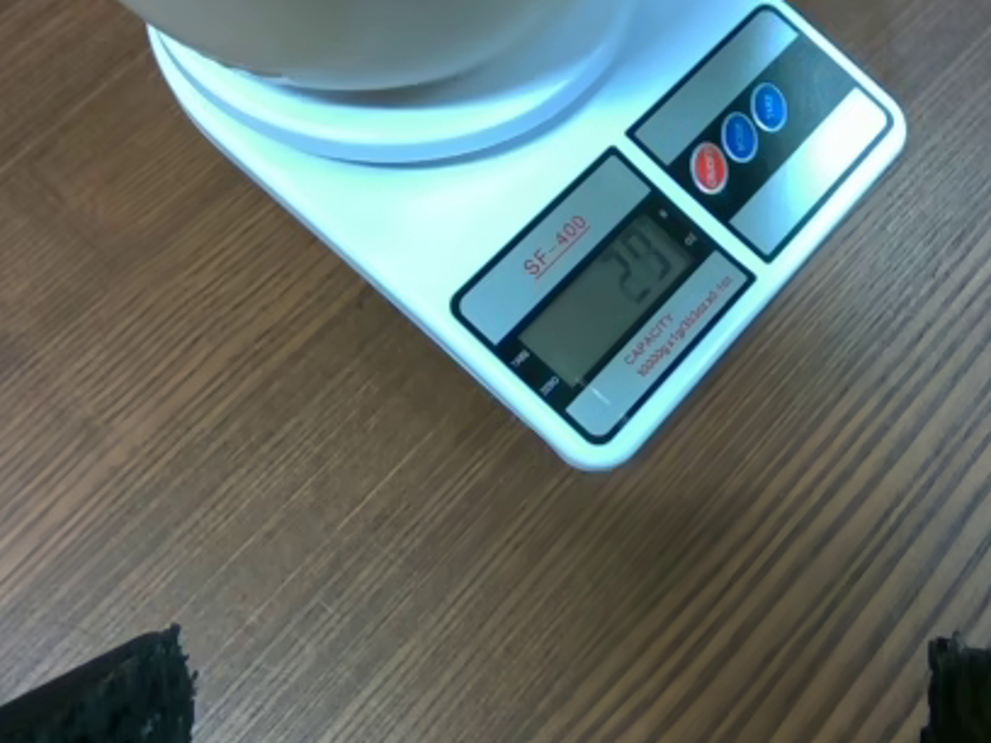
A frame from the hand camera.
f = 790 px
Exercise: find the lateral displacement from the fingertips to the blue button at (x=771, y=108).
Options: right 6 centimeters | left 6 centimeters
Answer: right 6 centimeters
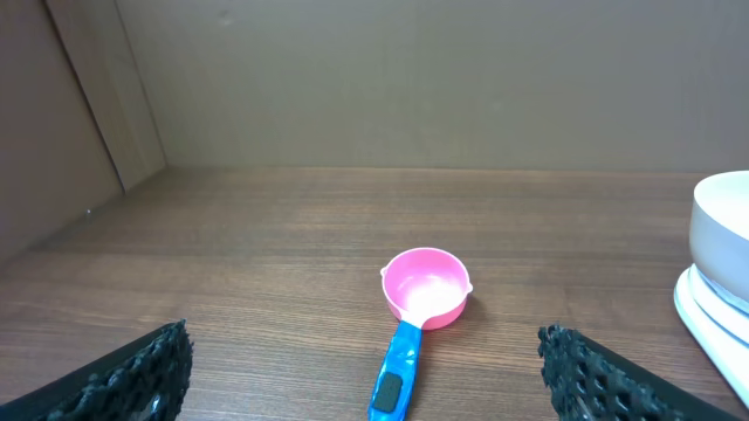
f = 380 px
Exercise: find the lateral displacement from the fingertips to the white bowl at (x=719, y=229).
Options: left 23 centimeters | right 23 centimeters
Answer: right 23 centimeters
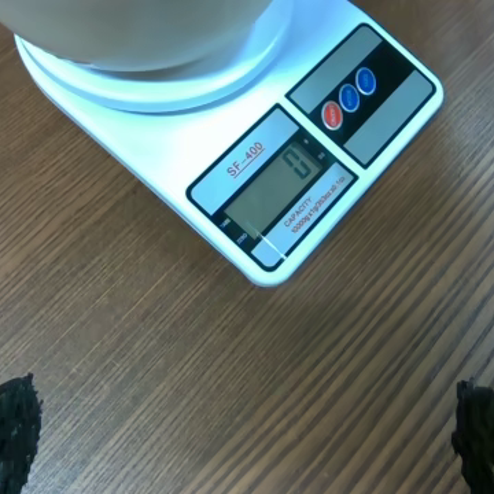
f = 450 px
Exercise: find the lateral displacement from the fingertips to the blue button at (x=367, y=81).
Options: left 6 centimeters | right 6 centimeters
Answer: right 6 centimeters
